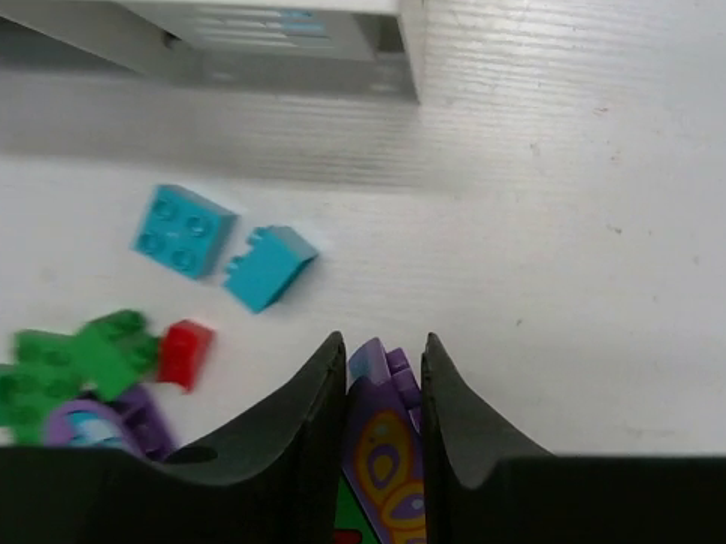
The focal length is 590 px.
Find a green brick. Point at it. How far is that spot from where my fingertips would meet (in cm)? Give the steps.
Where the fingertips would meet: at (385, 349), depth: about 14.9 cm
Green brick: at (114, 349), depth: about 25.1 cm
Forward = object depth - fingertip depth = 25.1 - 14.9 = 10.2 cm
Right of the fingertips: about -12.1 cm
Down from the fingertips: about 1.2 cm
Distance = sqrt(forward^2 + right^2 + down^2) = sqrt(10.2^2 + (-12.1)^2 + 1.2^2) = 15.9 cm
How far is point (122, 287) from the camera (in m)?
0.279
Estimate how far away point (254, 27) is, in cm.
19.0
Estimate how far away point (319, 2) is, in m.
0.130
